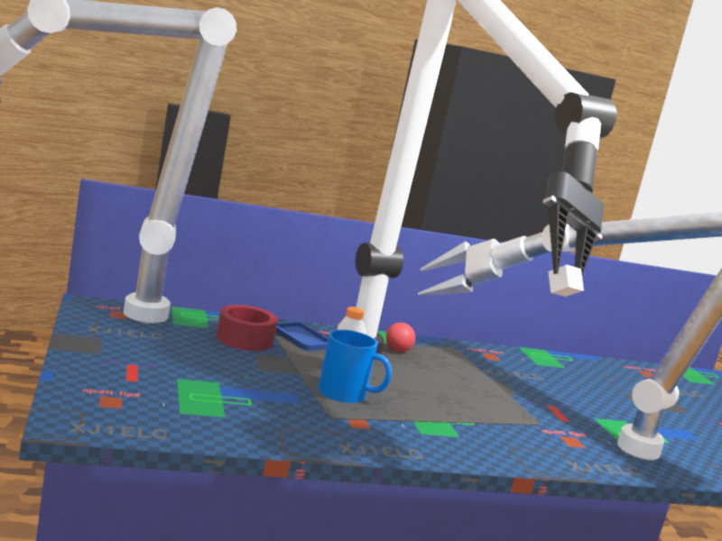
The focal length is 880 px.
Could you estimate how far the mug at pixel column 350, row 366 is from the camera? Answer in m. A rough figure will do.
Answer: 1.4 m.
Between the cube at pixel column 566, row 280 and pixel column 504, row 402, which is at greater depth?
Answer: Pixel column 504, row 402.
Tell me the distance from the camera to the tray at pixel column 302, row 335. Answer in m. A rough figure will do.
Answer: 1.7 m.
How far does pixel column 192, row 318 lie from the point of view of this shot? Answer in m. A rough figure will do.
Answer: 1.6 m.
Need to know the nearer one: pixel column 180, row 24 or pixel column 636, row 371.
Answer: Pixel column 180, row 24.
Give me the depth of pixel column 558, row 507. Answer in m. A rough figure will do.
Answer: 2.5 m.
